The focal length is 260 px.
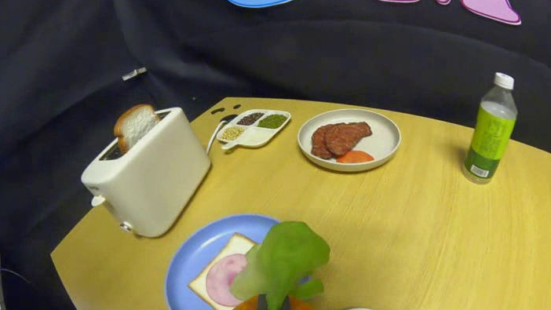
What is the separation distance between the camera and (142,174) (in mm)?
346

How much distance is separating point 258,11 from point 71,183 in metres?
0.902

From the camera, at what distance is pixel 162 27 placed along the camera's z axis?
2.568 ft

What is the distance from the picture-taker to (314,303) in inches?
9.87

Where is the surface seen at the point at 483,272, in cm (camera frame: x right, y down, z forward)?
(26.7, 15.3, 21.1)

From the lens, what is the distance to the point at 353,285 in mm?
260

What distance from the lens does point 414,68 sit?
50.9 centimetres

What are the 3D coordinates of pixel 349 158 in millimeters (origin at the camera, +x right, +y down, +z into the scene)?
(133, 5, 450)

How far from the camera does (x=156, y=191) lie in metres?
0.373

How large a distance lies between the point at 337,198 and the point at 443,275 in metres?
0.211

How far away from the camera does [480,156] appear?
313 mm

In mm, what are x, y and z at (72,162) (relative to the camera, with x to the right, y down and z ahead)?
(-744, -11, 735)

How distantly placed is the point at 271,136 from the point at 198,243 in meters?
0.309

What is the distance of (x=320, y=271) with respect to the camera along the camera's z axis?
28.8 cm

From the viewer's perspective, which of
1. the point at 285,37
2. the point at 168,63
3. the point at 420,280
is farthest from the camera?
the point at 168,63

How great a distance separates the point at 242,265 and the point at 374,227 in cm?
19.0

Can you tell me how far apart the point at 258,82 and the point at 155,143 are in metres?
0.494

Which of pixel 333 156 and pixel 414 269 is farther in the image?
pixel 333 156

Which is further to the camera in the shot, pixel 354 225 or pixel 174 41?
pixel 174 41

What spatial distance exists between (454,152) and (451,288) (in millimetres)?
311

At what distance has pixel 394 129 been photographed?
0.480 metres

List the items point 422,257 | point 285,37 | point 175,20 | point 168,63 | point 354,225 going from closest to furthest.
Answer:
point 422,257, point 354,225, point 285,37, point 175,20, point 168,63

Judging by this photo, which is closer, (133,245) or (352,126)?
(133,245)
